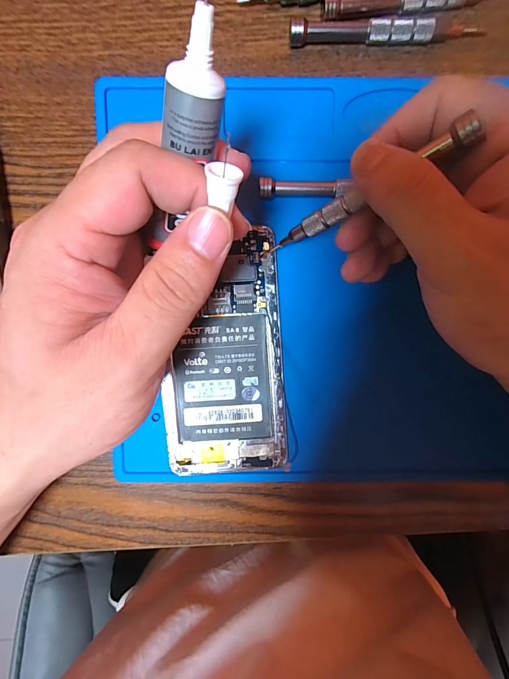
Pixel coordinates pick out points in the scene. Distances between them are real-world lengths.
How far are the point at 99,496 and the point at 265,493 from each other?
104mm

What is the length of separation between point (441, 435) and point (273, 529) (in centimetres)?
11.9

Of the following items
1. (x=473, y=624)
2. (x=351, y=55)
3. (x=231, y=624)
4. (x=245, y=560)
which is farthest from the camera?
(x=473, y=624)

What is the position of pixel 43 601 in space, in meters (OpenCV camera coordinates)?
(-0.270, 0.335, 0.433)

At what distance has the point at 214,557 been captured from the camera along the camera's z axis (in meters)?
0.31

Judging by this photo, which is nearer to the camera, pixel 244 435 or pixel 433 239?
pixel 433 239

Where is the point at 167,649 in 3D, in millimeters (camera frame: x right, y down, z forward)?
(-59, 210, 230)

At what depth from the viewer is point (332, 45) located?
18.3 cm

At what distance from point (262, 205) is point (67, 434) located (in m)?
0.15

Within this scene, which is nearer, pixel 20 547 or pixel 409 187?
pixel 409 187

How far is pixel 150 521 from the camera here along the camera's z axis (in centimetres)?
21.5

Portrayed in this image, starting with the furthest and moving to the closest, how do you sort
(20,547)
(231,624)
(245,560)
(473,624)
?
(473,624) → (245,560) → (231,624) → (20,547)

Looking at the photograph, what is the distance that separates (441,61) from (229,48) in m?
0.12

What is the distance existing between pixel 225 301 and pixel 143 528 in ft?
0.51

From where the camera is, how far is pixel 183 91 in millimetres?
105

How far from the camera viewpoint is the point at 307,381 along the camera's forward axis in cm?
20.4

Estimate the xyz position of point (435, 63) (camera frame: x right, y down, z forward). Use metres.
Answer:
(0.098, -0.150, 0.184)

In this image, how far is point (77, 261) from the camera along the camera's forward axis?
0.11 m

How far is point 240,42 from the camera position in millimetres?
183

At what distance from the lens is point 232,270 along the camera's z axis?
0.611 ft

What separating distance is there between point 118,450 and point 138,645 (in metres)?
0.14

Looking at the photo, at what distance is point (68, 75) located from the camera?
0.602ft

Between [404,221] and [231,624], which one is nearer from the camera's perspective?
[404,221]
